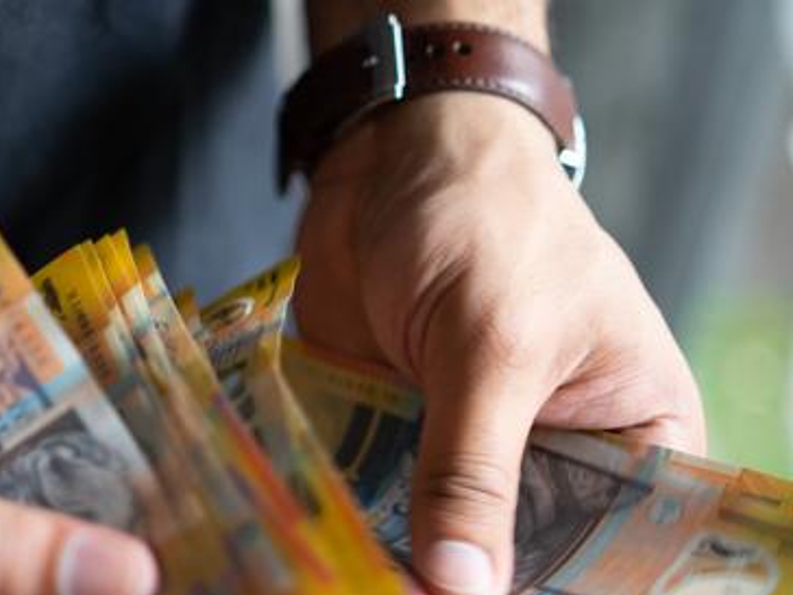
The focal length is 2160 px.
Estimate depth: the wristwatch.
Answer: About 50cm.
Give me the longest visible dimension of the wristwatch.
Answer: About 7cm.
